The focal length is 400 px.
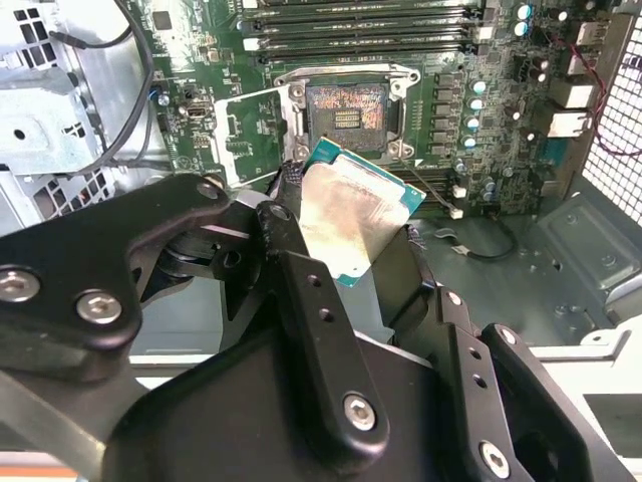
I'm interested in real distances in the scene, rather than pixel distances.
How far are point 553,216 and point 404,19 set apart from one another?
0.561 feet

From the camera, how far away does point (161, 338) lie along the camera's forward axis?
243 mm

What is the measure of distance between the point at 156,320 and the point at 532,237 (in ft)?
0.90

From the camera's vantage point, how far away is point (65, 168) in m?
0.23

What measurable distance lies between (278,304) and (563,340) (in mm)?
213

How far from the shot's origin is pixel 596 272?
23.4cm

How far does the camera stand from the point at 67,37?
0.889 ft

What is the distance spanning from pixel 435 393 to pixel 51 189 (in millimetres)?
291

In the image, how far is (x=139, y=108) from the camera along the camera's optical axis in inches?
10.18

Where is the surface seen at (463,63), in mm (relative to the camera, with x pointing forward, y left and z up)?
(272, -100, 121)

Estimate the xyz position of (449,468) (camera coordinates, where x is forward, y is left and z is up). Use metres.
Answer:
(0.065, -0.022, -0.038)

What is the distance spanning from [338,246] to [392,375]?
72 millimetres

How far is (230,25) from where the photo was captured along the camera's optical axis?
0.860 ft

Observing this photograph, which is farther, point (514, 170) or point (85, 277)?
point (514, 170)

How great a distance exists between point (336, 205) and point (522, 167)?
23.9 cm

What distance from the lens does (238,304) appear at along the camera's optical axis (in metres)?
0.11

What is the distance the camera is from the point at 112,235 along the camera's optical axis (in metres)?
0.08

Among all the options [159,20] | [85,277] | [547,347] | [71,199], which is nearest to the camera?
[85,277]

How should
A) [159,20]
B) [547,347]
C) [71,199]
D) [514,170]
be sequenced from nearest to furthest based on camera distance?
[547,347] < [159,20] < [71,199] < [514,170]

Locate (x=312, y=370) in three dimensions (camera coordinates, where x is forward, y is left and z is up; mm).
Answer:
(66, 1, -22)

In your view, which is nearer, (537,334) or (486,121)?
(537,334)

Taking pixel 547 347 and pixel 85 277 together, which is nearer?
pixel 85 277

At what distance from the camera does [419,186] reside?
1.066ft
